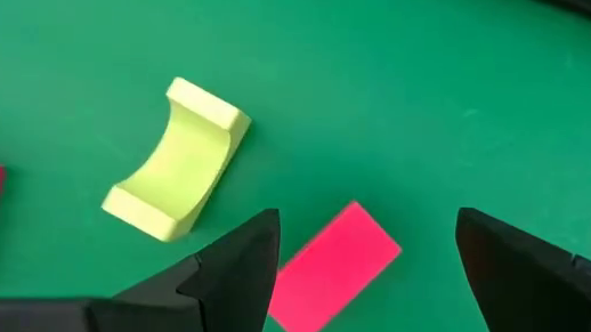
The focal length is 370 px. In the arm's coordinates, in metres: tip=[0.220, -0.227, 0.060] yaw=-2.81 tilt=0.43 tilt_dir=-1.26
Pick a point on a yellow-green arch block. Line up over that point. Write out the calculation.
Yellow-green arch block: pixel (179, 160)
Spot straight below the gripper: (355, 210)
Gap right in the picture ≈ -0.075 m
Gap up in the picture ≈ 0.021 m
Picture right, in the arm's axes = (cos(yaw), sin(yaw)) = (cos(-2.81), sin(-2.81)) = (-0.946, -0.326)
Picture up, in the arm's axes = (-sin(yaw), cos(yaw)) = (0.326, -0.946)
Move = gap right · picture right + gap up · picture up = -0.075 · (-0.946, -0.326) + 0.021 · (0.326, -0.946) = (0.078, 0.005) m
New position = tip + move = (0.220, -0.227) + (0.078, 0.005) = (0.298, -0.222) m
Distance to move = √(0.078² + 0.005²) = 0.078 m
Lined up to begin with (within 0.02 m)? 0.078 ≥ 0.02, so no
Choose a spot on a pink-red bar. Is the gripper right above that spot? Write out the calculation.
Pink-red bar: pixel (333, 272)
Spot straight below the gripper: (355, 210)
Gap right in the picture ≈ -0.009 m
Gap up in the picture ≈ -0.026 m
Picture right, in the arm's axes = (cos(yaw), sin(yaw)) = (cos(-2.81), sin(-2.81)) = (-0.946, -0.326)
Picture up, in the arm's axes = (-sin(yaw), cos(yaw)) = (0.326, -0.946)
Move = gap right · picture right + gap up · picture up = -0.009 · (-0.946, -0.326) + (-0.026) · (0.326, -0.946) = (0.000, 0.028) m
New position = tip + move = (0.220, -0.227) + (0.000, 0.028) = (0.220, -0.199) m
Distance to move = √(0.000² + 0.028²) = 0.028 m
Lined up (within 0.02 m)? 0.028 ≥ 0.02, so no
